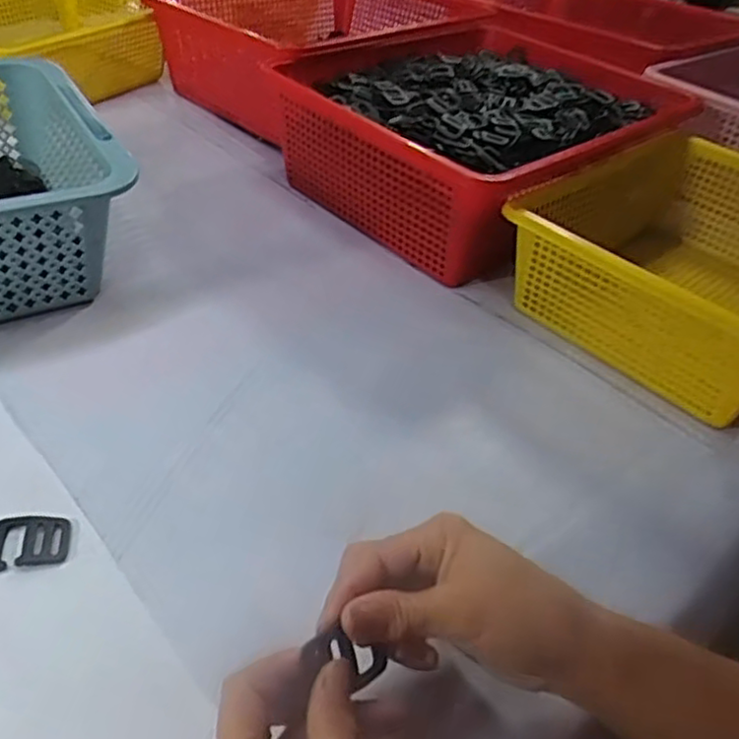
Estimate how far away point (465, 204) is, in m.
0.695
